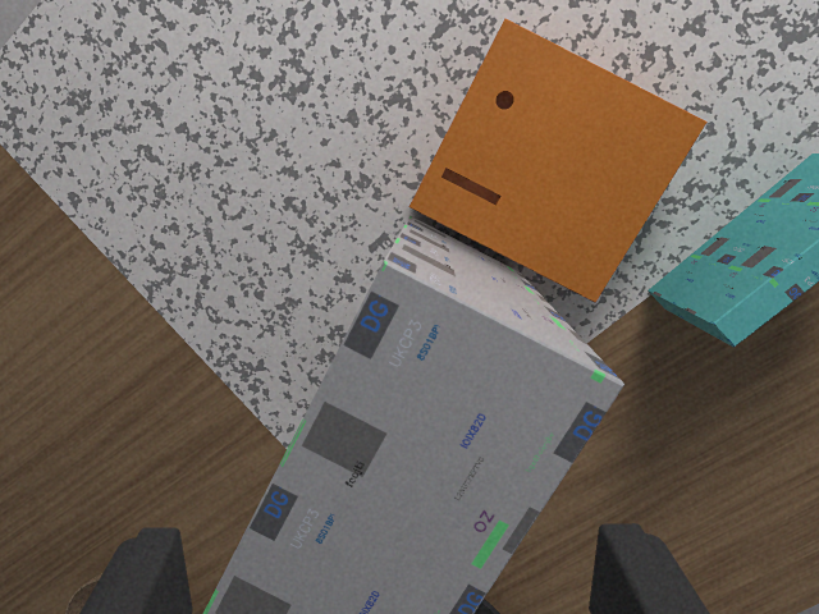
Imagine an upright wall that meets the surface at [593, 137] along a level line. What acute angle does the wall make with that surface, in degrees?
90 deg.
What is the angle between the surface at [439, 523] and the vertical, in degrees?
90 deg.
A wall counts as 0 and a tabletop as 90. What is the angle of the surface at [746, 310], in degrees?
90 deg.
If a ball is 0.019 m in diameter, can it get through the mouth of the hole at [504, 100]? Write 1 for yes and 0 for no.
0
